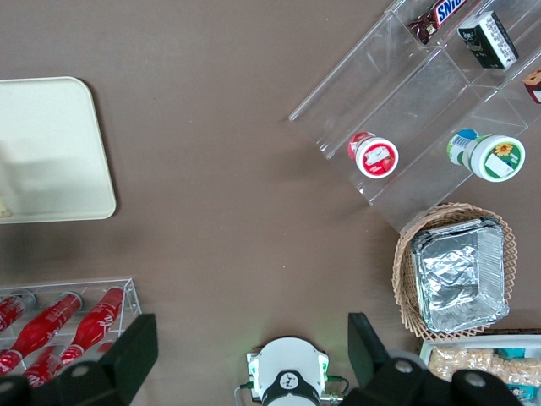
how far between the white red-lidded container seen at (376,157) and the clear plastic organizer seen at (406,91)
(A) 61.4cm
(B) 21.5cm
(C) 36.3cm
B
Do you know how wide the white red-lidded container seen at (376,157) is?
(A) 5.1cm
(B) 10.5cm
A
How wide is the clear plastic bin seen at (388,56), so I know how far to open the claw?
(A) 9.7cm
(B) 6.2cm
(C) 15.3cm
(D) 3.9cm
A
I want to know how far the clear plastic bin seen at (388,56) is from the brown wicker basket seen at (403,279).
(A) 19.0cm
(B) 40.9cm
B
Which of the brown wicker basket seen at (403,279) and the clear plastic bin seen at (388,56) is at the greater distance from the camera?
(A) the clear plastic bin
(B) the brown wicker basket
B
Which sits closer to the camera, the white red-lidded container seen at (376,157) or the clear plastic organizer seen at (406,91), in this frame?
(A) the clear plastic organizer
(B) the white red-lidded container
B
